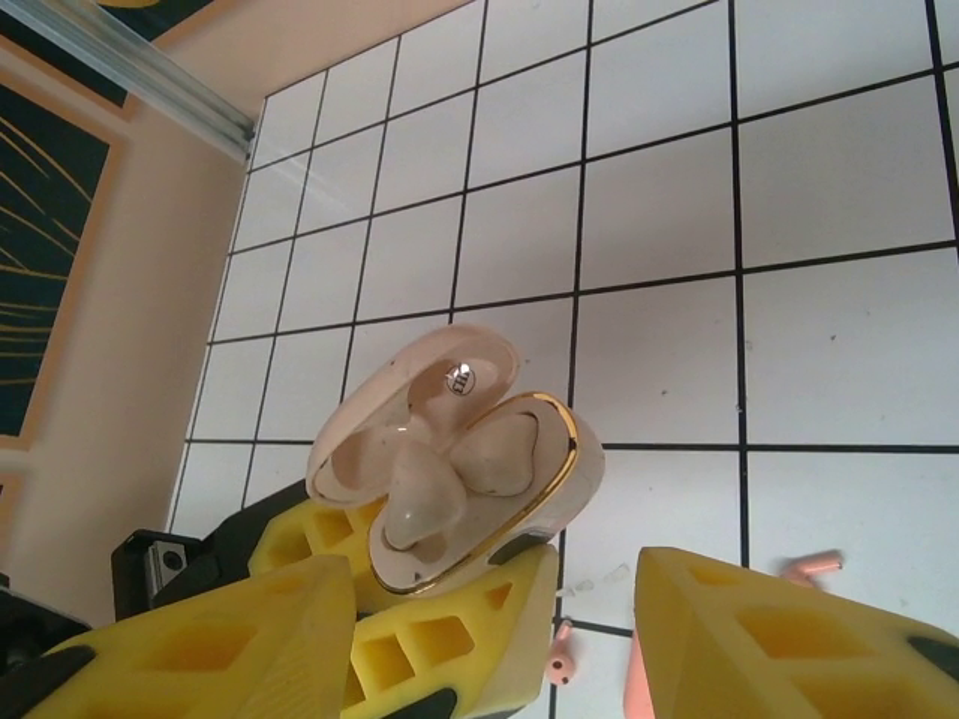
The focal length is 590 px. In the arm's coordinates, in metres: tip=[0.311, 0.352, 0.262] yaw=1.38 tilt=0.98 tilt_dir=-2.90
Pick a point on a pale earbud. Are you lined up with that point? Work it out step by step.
Pale earbud: pixel (490, 457)
Going straight down, the gripper lands at: (764, 595)
Gap right in the picture: about -0.007 m
Gap up in the picture: about 0.023 m
Picture right, in the arm's axes = (cos(yaw), sin(yaw)) = (cos(1.38), sin(1.38)) = (0.190, 0.982)
Picture up, in the arm's axes = (-sin(yaw), cos(yaw)) = (-0.982, 0.190)
Move = gap right * picture right + gap up * picture up = -0.007 * (0.190, 0.982) + 0.023 * (-0.982, 0.190) = (-0.024, -0.003) m
Goal = tip + move = (0.311, 0.352) + (-0.024, -0.003) = (0.287, 0.349) m
Length of the move = sqrt((-0.024)^2 + (-0.003)^2) = 0.024 m
Lined up (within 0.02 m)? 0.024 >= 0.02, so no
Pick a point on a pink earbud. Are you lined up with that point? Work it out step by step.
Pink earbud: pixel (561, 667)
Going straight down, the gripper lands at: (764, 595)
Gap right in the picture: about -0.108 m
Gap up in the picture: about -0.034 m
Picture right, in the arm's axes = (cos(yaw), sin(yaw)) = (cos(1.38), sin(1.38)) = (0.190, 0.982)
Picture up, in the arm's axes = (-sin(yaw), cos(yaw)) = (-0.982, 0.190)
Move = gap right * picture right + gap up * picture up = -0.108 * (0.190, 0.982) + (-0.034) * (-0.982, 0.190) = (0.013, -0.113) m
Goal = tip + move = (0.311, 0.352) + (0.013, -0.113) = (0.324, 0.239) m
Length of the move = sqrt(0.013^2 + (-0.113)^2) = 0.114 m
Lined up (within 0.02 m)? 0.114 >= 0.02, so no
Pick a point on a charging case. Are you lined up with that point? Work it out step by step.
Charging case: pixel (417, 405)
Going straight down, the gripper lands at: (764, 595)
Gap right in the picture: about -0.017 m
Gap up in the picture: about 0.033 m
Picture right, in the arm's axes = (cos(yaw), sin(yaw)) = (cos(1.38), sin(1.38)) = (0.190, 0.982)
Picture up, in the arm's axes = (-sin(yaw), cos(yaw)) = (-0.982, 0.190)
Move = gap right * picture right + gap up * picture up = -0.017 * (0.190, 0.982) + 0.033 * (-0.982, 0.190) = (-0.036, -0.010) m
Goal = tip + move = (0.311, 0.352) + (-0.036, -0.010) = (0.275, 0.342) m
Length of the move = sqrt((-0.036)^2 + (-0.010)^2) = 0.037 m
Lined up (within 0.02 m)? 0.037 >= 0.02, so no
